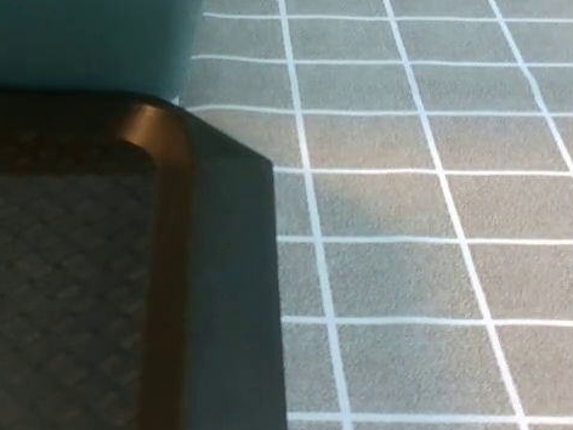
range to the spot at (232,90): 46.2 centimetres
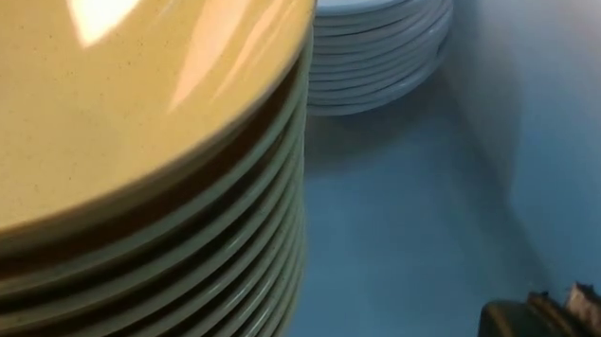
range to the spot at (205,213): 23.5 centimetres
